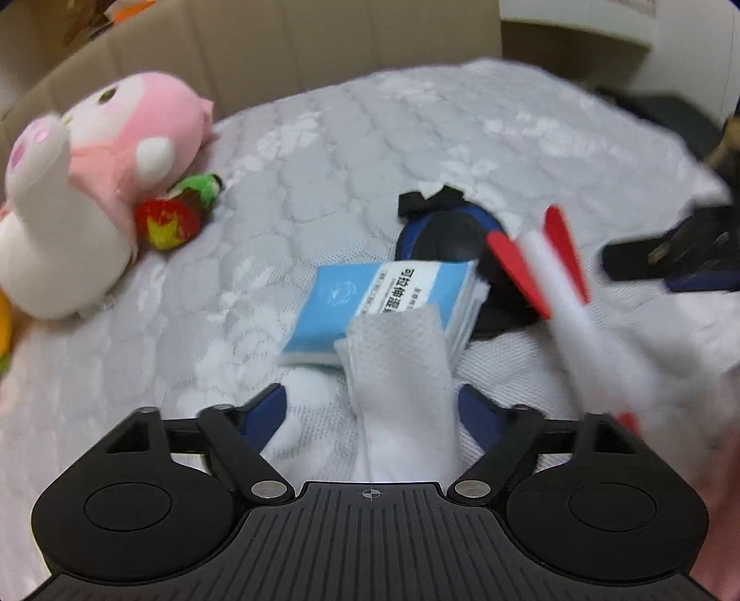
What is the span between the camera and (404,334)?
16.7cm

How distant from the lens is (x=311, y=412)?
0.21 metres

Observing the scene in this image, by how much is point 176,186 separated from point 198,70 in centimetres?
40.9

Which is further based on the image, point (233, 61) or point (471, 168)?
point (233, 61)

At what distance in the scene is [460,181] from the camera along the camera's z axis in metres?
0.33

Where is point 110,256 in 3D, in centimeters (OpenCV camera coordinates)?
(-27.1, -5.3, 28.4)

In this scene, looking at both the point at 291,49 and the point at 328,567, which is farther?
the point at 291,49

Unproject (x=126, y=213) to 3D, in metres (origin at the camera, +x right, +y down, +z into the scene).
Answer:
(-0.258, -0.100, 0.289)

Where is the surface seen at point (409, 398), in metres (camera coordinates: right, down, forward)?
(0.019, 0.045, 0.166)

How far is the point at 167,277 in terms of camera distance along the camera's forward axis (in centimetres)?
30.8

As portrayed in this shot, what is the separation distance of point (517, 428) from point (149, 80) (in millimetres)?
531

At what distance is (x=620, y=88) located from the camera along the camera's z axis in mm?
1019

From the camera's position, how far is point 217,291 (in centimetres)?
28.3

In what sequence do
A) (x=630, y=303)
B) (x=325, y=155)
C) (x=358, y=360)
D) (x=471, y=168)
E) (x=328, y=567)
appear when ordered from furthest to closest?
(x=325, y=155) > (x=471, y=168) > (x=630, y=303) > (x=358, y=360) > (x=328, y=567)

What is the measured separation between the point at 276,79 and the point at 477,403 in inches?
29.40

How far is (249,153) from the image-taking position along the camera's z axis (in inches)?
17.87

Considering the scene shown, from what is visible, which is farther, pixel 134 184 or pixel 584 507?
pixel 134 184

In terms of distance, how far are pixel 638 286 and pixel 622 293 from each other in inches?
0.91

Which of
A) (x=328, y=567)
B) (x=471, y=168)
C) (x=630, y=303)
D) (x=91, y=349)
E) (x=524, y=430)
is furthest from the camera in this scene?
(x=471, y=168)

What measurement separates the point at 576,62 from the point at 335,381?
191.0 cm

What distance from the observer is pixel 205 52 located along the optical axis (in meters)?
0.51

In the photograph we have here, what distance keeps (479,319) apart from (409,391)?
0.08m

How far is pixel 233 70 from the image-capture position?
557mm
